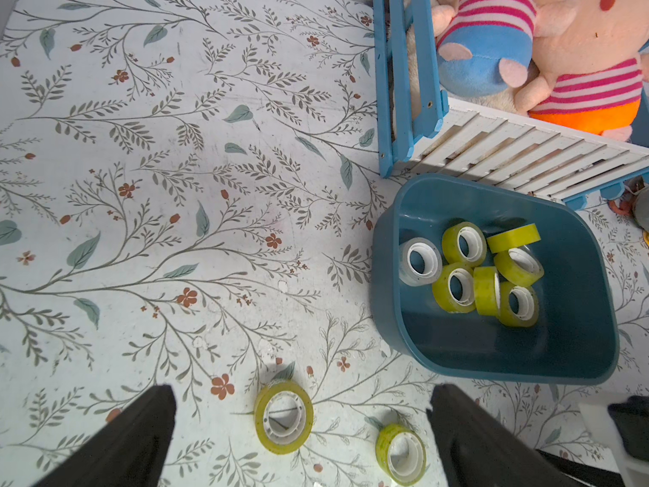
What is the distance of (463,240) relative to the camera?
34.2 centimetres

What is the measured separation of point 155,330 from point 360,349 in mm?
182

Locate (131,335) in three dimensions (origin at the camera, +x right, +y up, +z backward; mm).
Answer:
(-155, -69, -222)

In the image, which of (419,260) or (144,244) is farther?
(419,260)

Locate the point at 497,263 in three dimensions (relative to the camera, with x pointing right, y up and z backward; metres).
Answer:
(0.198, -0.021, -0.339)

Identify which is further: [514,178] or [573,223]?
[514,178]

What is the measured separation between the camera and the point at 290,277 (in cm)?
27.4

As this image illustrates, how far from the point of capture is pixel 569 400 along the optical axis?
334 mm

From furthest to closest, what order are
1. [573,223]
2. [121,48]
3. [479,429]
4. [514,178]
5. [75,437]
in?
[514,178] > [573,223] > [121,48] > [75,437] > [479,429]

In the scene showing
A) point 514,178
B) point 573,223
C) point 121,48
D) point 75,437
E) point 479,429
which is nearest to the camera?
point 479,429

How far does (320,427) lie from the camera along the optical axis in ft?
0.827

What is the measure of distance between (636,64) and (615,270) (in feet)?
0.790

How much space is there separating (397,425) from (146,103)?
36.8cm

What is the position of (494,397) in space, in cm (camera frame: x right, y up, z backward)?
(17.5, -14.9, -30.6)

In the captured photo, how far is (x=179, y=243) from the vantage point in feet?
0.816

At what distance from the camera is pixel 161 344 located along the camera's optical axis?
0.228m

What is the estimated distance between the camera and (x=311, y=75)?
0.333m

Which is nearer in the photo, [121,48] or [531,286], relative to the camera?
[121,48]

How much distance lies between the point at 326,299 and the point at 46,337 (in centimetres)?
22.3

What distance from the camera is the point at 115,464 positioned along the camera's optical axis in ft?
0.212

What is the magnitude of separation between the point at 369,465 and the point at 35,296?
302 mm

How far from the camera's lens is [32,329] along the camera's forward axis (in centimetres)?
20.4

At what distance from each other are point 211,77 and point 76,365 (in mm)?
272
